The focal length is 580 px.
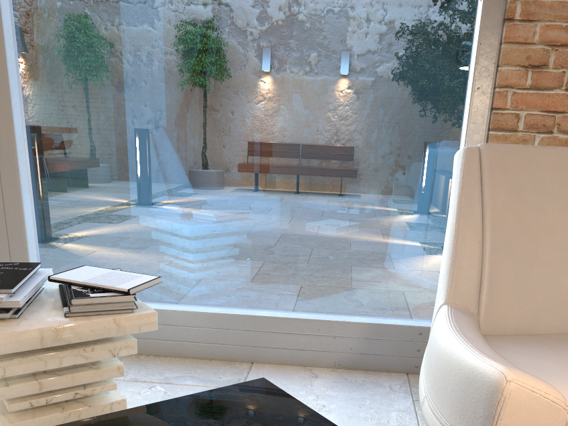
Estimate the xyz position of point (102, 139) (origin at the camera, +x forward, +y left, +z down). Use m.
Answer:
(2.59, 0.76, -0.29)

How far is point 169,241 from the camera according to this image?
2616 millimetres

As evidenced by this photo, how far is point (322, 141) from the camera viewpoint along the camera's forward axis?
8.18 ft

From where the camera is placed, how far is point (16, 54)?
8.49 feet

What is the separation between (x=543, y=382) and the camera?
1.21 metres

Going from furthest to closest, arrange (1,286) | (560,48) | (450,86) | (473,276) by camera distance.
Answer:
1. (450,86)
2. (560,48)
3. (473,276)
4. (1,286)

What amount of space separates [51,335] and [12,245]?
1288 mm

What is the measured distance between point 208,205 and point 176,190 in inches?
5.8

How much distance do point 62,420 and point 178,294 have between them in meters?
1.07

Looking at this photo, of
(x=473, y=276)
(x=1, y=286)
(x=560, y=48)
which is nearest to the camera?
(x=1, y=286)

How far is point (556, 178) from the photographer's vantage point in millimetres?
2000

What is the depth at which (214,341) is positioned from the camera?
2587mm

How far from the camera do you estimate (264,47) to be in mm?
2475

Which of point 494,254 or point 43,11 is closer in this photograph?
point 494,254

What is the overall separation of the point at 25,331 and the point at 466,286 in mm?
1287

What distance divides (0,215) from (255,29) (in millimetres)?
1330

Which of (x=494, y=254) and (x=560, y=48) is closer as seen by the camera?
(x=494, y=254)

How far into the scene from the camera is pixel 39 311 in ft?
5.30

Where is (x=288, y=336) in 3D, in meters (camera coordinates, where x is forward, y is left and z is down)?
(2.55, -0.02, 0.54)

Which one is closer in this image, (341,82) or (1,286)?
(1,286)

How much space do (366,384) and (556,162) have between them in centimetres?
111

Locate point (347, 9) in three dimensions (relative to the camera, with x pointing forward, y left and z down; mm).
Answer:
(2425, -245, -753)

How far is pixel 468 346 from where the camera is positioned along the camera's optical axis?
138 centimetres
